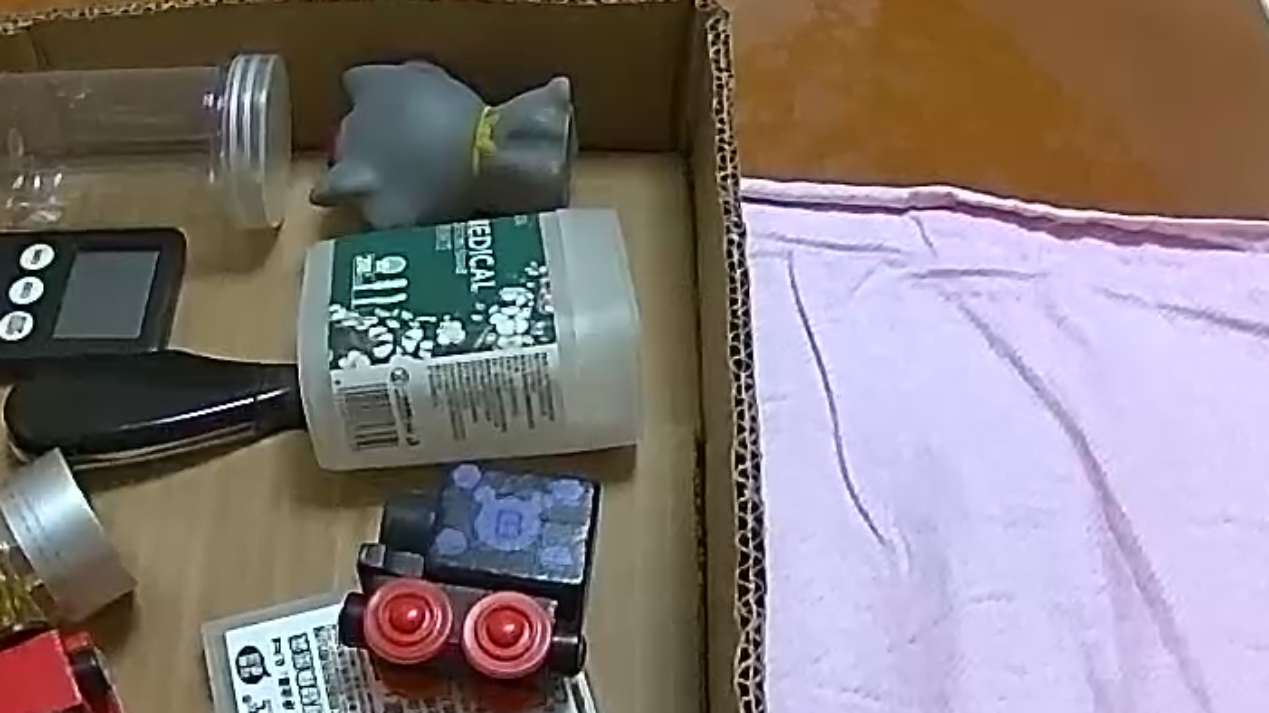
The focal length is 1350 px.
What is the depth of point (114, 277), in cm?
37.9
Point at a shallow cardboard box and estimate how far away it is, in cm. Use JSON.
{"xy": [250, 525], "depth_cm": 34.0}
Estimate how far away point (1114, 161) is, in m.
0.443
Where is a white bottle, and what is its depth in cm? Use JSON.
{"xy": [473, 337], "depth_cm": 31.3}
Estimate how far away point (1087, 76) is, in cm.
47.1
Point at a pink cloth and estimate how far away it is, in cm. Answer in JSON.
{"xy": [1126, 509], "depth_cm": 35.7}
